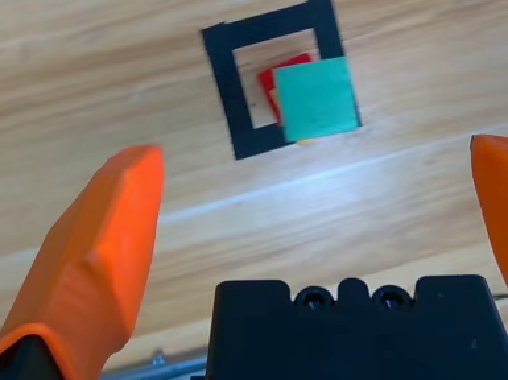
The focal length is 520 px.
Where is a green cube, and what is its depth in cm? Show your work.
Location: (318, 106)
Edges: (280, 106), (353, 92)
Size in pixels = sqrt((353 - 280)^2 + (106 - 92)^2) = 74 px
Real size ≈ 4.6 cm
Depth = focal length * real size / size in pixels = 520 * 4.6 / 74 = 32.3 cm
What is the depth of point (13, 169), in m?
0.396
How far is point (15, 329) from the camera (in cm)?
8.0
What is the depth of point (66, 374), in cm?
8.2
